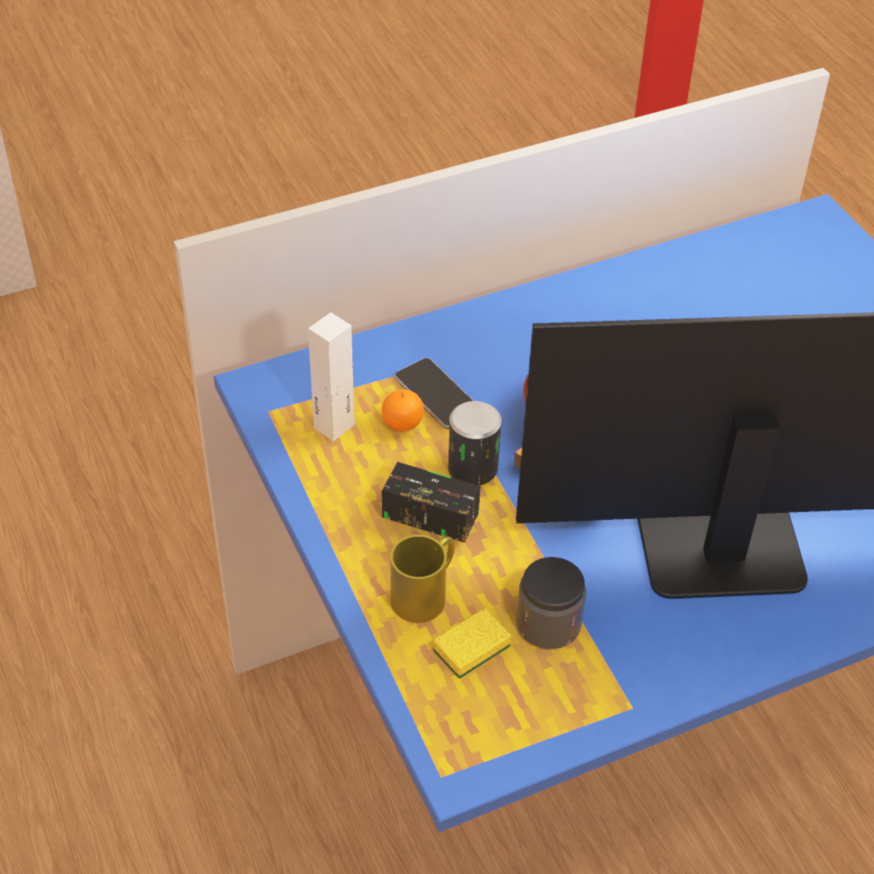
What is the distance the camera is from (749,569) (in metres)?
2.131

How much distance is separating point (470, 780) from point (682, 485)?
0.486 meters

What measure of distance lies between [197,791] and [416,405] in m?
1.062

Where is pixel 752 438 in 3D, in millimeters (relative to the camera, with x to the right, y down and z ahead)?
(402, 2, 1954)

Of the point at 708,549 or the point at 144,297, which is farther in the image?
the point at 144,297

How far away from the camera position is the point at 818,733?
3.039m

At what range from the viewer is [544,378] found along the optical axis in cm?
188.6

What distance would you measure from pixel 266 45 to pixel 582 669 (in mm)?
3124

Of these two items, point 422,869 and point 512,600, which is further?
point 422,869

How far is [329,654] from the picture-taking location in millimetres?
3148

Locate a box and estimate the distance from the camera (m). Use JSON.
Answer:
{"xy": [331, 376], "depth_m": 2.197}

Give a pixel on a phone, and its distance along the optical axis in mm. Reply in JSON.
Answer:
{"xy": [433, 389], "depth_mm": 2362}

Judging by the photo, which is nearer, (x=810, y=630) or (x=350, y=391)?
(x=810, y=630)

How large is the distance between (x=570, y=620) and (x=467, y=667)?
14.8 cm

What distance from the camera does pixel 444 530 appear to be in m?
2.164

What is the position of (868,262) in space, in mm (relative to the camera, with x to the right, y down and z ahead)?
(732, -296, 2599)

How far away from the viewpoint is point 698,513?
2100 millimetres

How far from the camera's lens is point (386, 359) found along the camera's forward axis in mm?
2418

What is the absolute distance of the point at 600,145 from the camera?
2.516 m
